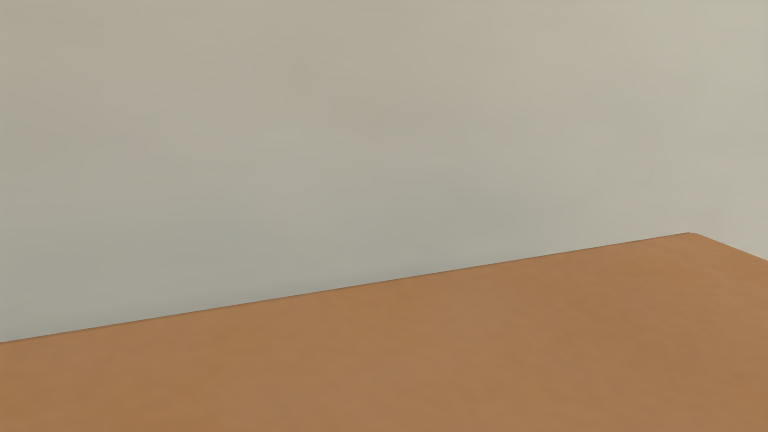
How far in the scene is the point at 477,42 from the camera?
0.307 meters

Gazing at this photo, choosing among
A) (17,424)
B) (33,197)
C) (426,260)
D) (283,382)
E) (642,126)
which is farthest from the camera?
(642,126)

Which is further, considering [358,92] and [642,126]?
[642,126]

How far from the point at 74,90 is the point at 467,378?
17.6 centimetres

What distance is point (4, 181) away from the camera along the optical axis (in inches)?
8.87

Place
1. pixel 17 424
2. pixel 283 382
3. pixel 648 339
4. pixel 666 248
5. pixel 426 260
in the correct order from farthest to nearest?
1. pixel 426 260
2. pixel 666 248
3. pixel 648 339
4. pixel 283 382
5. pixel 17 424

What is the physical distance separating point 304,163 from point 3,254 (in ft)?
0.413

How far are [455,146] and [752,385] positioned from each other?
0.604ft

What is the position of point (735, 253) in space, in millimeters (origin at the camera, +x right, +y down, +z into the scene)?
(161, 17, 278)

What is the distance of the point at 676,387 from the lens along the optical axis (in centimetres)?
16.9

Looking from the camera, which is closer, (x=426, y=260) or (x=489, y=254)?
(x=426, y=260)

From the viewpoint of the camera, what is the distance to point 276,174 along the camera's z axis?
277 mm

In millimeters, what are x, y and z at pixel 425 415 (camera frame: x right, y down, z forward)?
(10, 48, 148)

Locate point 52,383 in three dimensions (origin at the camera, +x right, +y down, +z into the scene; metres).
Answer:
(-0.080, 0.040, 0.147)

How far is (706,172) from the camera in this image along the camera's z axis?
0.441 meters

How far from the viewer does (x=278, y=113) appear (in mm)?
268

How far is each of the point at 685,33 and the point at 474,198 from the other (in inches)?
7.00

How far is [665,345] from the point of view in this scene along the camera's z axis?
19.1cm

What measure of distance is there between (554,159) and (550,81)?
4.8 centimetres

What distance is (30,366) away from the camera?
0.152 metres

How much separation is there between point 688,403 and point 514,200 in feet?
0.665

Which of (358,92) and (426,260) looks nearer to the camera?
(358,92)

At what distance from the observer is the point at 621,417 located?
154 mm
